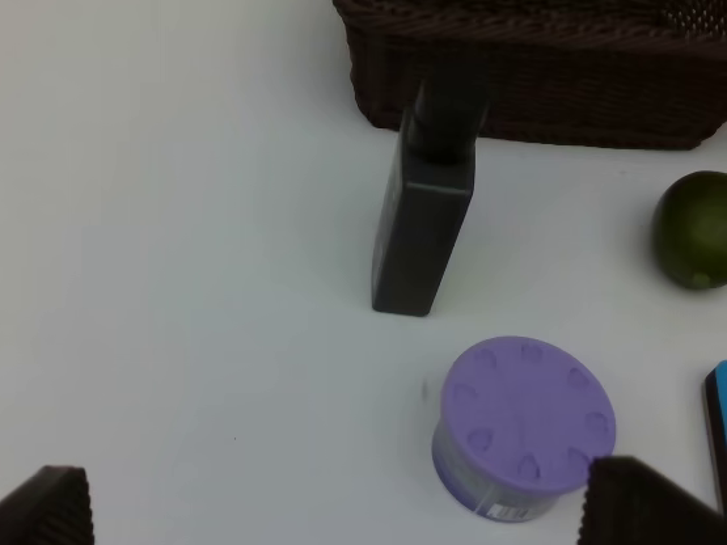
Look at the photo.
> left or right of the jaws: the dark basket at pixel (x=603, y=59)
right
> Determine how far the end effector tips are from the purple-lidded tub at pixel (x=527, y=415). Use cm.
24.4 centimeters
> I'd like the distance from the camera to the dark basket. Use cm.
45.4 centimeters
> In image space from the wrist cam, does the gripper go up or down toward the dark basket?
up
